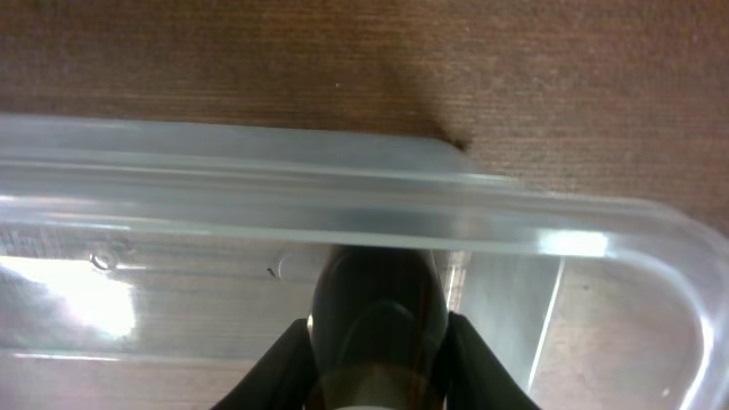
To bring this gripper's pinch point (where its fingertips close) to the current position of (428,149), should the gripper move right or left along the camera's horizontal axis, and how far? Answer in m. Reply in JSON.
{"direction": "right", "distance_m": 0.026}

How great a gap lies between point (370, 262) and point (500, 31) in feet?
0.307

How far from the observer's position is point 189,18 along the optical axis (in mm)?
125

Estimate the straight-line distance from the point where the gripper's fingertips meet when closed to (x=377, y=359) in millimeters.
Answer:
24

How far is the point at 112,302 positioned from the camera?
16.5 cm

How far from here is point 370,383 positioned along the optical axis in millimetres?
68

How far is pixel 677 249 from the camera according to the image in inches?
6.21

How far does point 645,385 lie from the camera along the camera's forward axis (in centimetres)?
18.3

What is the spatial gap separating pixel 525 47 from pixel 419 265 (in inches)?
3.52

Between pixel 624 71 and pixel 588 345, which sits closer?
pixel 624 71

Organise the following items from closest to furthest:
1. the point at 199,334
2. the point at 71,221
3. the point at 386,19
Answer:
the point at 386,19
the point at 71,221
the point at 199,334

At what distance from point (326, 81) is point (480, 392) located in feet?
0.354

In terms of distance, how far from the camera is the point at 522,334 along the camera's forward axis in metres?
0.172

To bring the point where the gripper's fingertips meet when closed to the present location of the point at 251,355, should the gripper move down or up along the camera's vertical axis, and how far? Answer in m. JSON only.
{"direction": "down", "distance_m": 0.038}

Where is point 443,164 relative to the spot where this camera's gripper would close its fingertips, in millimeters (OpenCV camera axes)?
(32, -50, 49)

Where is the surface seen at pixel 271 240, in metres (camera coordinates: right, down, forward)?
(-0.037, 0.015, 0.154)

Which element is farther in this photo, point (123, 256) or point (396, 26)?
point (123, 256)

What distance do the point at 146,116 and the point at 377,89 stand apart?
3.40 inches

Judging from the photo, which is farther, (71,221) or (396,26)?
(71,221)

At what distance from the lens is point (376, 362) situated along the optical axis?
71 mm

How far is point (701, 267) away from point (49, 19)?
27.3 centimetres

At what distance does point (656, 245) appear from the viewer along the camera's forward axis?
157mm

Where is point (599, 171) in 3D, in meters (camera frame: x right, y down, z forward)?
(0.093, -0.013, 0.144)

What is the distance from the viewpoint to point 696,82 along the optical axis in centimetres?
13.2

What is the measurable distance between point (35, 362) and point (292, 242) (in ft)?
0.478

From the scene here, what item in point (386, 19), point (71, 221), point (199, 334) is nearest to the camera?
point (386, 19)

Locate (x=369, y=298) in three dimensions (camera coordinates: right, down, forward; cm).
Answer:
(0.2, 2.1, 8.1)
